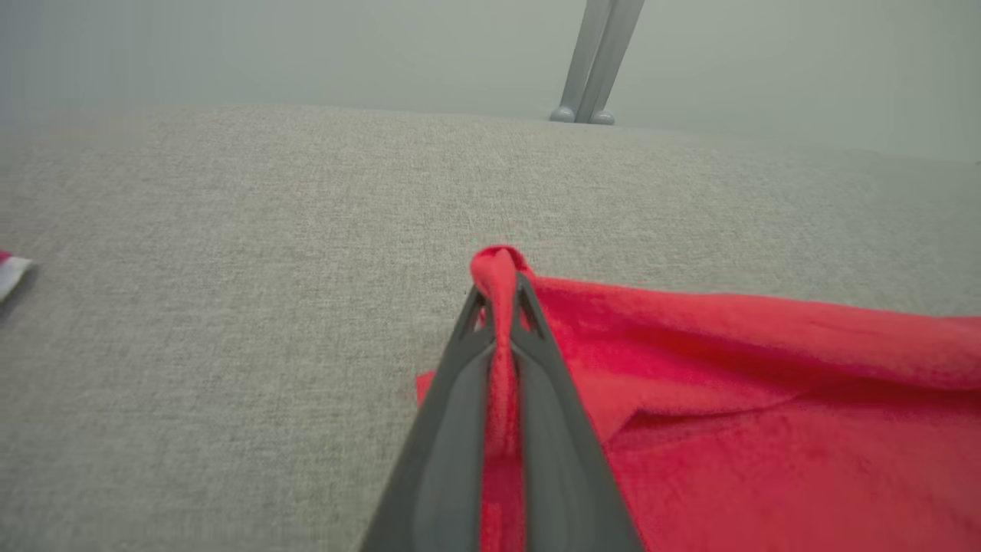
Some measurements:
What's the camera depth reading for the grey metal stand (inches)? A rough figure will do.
From the lens, the grey metal stand is about 20 inches away.
